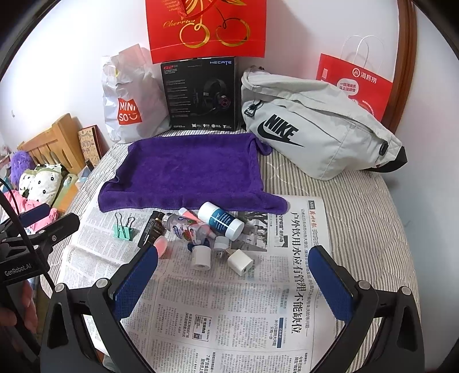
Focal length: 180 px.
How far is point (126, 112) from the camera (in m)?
0.40
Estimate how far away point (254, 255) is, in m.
0.27
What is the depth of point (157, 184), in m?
0.37
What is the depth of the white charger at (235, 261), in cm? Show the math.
Physical size: about 3.0 cm
Endpoints: (230, 267), (244, 252)
Apparent size = sqrt((244 - 230)^2 + (267 - 252)^2) = 21 px
Distance = focal length * physical size / apparent size = 180 * 3.0 / 21 = 25.7 cm
